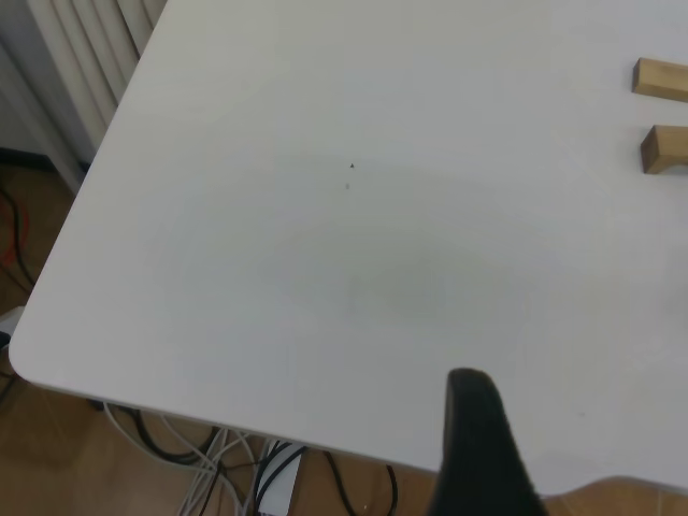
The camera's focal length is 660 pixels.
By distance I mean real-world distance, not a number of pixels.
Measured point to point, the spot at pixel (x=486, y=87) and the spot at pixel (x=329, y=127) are 14.7 cm apart.
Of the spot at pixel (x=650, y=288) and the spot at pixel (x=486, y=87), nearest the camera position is the spot at pixel (x=650, y=288).
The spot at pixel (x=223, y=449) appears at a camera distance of 134.5 cm.
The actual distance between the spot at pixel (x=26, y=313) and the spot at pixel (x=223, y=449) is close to 90.2 cm.
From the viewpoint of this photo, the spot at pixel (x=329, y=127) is 58.0 cm away.
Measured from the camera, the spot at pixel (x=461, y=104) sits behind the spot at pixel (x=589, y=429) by 12.4 cm.
